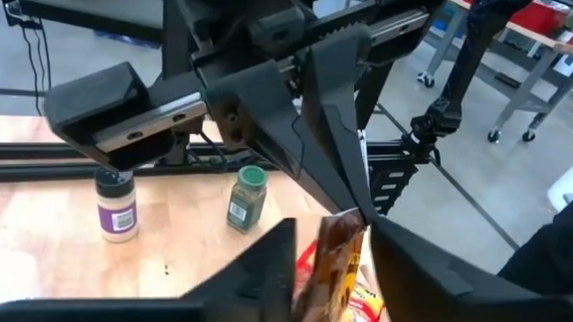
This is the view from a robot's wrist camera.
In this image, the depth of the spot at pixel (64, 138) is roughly 12.2 centimeters.
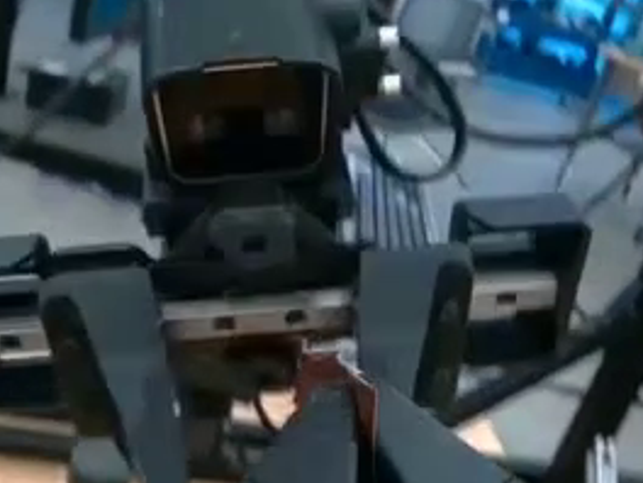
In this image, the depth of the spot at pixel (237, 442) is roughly 70.5 centimeters.
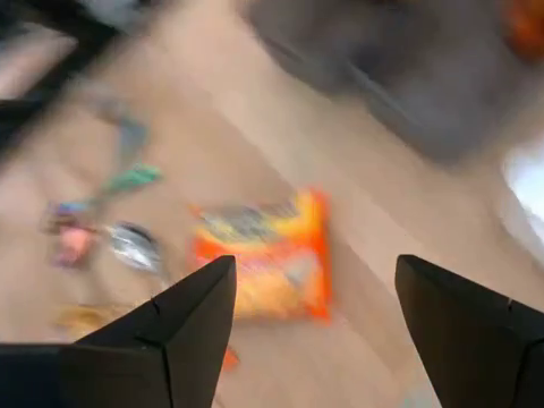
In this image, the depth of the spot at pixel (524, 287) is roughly 30.3 centimeters.
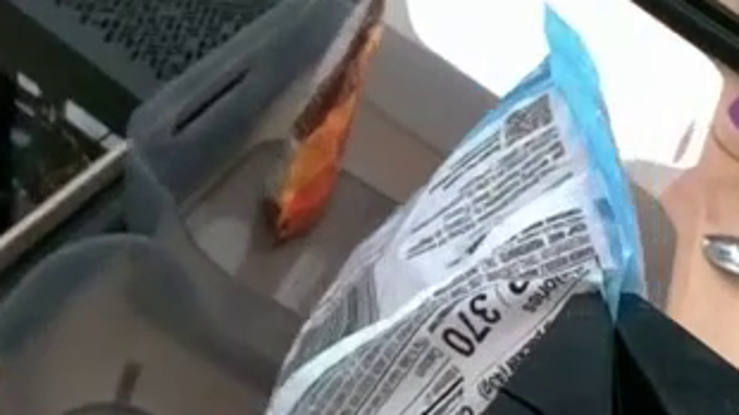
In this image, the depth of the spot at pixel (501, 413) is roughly 7.0 centimeters.
